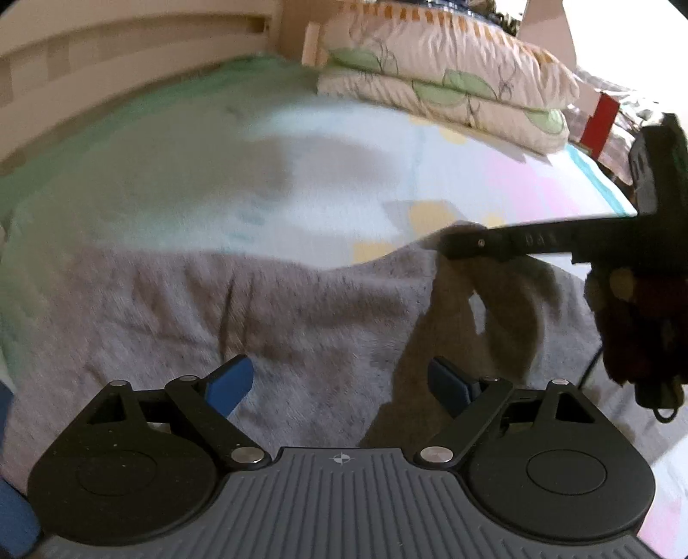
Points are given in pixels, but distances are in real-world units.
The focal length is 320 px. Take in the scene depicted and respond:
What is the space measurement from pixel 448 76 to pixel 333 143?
38.4 centimetres

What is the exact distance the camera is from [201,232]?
0.884 feet

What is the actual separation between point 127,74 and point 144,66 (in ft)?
0.16

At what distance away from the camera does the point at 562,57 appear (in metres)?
0.77

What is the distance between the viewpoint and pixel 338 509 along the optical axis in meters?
0.05

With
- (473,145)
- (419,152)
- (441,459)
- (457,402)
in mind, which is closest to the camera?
(441,459)

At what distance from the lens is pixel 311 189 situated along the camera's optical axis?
0.35m

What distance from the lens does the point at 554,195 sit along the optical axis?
1.620 feet

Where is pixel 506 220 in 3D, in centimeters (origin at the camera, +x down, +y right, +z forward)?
(-8.6, 21.3, 37.2)

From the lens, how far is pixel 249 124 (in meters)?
0.47

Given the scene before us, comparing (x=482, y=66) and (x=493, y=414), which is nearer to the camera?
(x=493, y=414)

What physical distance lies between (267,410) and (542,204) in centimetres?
50.8

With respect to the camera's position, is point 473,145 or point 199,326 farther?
point 473,145

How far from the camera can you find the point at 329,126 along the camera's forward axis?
0.50 m

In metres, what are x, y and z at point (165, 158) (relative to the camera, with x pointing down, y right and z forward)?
(-0.171, -0.237, 0.360)

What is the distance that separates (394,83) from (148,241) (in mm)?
648

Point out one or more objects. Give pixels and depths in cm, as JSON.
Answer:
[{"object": "pastel sheet", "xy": [301, 163], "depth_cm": 38.9}]

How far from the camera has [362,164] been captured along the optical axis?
40.9 centimetres
